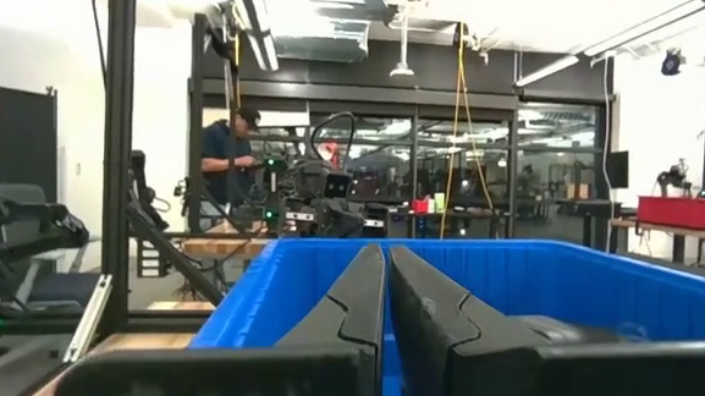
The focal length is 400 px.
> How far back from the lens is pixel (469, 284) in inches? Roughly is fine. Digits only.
22
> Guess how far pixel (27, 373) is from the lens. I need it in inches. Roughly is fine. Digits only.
89
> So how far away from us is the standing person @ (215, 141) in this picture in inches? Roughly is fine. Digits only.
127
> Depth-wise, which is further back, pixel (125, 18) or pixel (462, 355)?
pixel (125, 18)
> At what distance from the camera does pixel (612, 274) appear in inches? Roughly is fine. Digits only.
18
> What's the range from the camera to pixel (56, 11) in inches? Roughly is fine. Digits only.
138
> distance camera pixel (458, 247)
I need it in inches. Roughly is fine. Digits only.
22
